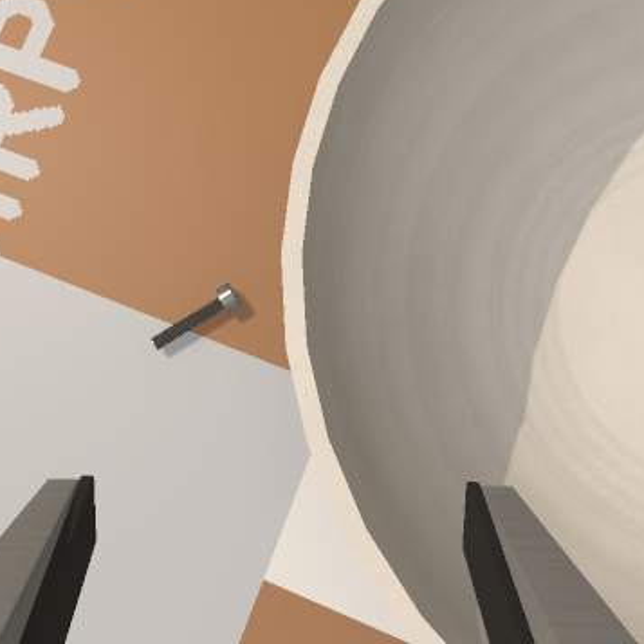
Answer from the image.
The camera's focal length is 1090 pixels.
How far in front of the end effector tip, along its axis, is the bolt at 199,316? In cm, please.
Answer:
About 8.2 cm.
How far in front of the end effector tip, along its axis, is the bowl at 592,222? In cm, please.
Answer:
About 8.3 cm.
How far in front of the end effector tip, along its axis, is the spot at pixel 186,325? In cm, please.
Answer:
About 8.1 cm.
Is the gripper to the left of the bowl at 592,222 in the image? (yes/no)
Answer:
Yes.
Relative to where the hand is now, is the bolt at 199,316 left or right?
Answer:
Left.
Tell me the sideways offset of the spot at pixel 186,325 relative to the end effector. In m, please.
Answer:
Left by 0.019 m.
